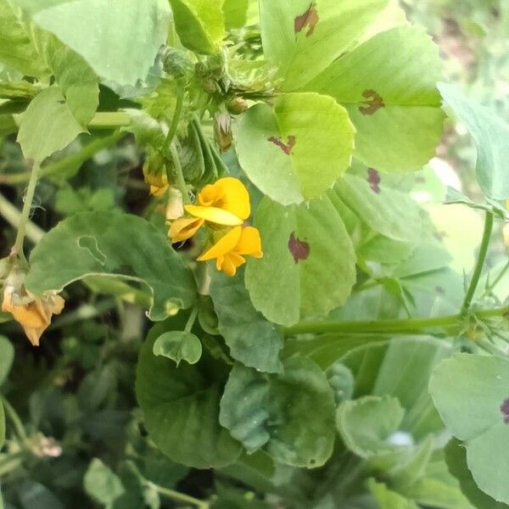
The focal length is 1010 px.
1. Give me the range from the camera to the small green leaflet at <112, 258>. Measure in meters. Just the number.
0.109
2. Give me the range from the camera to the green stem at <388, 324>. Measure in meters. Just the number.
0.115
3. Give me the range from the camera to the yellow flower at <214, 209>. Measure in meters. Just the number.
0.095
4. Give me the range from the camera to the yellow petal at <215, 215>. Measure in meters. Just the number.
0.094
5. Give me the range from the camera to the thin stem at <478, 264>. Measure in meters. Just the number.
0.107
